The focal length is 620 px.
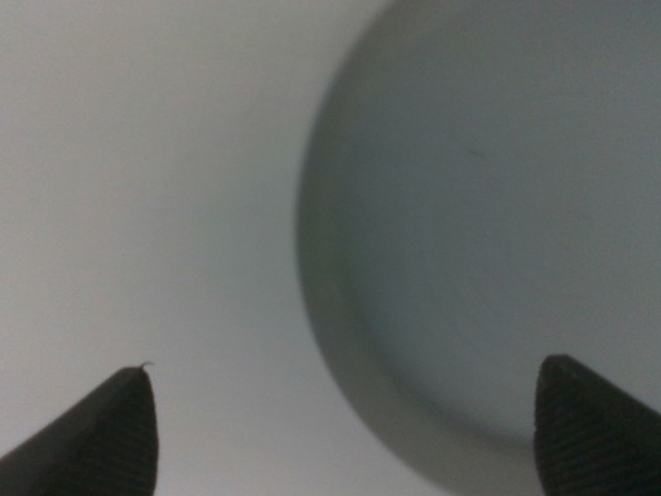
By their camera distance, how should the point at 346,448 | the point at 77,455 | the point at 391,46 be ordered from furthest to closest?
the point at 346,448 > the point at 391,46 > the point at 77,455

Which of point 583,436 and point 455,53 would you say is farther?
point 455,53

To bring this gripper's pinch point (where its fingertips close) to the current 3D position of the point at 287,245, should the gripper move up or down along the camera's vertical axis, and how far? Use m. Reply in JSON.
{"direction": "up", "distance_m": 0.032}

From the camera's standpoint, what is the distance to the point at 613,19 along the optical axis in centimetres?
20.0

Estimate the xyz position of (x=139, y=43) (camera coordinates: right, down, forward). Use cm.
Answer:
(-6.0, -6.4, 19.6)

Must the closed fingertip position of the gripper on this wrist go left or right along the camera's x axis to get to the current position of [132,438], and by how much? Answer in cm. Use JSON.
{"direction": "left", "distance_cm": 3.6}

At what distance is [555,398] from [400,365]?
0.349 feet

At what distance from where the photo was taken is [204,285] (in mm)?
207

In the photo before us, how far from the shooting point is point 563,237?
20.9cm

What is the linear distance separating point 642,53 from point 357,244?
0.360 feet

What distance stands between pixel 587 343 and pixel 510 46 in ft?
0.337

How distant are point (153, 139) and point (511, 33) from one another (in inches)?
4.68

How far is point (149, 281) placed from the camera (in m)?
0.206

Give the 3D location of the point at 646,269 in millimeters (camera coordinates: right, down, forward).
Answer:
(106, 7, 212)

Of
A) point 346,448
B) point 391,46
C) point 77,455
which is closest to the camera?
point 77,455

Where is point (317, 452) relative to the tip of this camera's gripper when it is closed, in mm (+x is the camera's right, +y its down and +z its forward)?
(-7, 40, 97)

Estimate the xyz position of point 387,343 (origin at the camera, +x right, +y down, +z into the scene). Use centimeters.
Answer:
(1.9, 3.3, 21.2)

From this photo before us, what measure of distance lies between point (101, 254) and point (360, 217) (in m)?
0.086

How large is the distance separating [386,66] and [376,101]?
0.011 m

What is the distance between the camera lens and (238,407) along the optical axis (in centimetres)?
21.4

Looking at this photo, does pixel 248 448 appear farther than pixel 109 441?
Yes

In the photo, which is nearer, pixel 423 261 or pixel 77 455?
pixel 77 455

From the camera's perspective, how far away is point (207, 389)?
21.2 cm

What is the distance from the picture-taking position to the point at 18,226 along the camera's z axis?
0.662 feet

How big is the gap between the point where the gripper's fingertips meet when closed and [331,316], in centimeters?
8.8

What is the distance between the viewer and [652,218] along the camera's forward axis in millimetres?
210

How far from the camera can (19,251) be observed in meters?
0.203
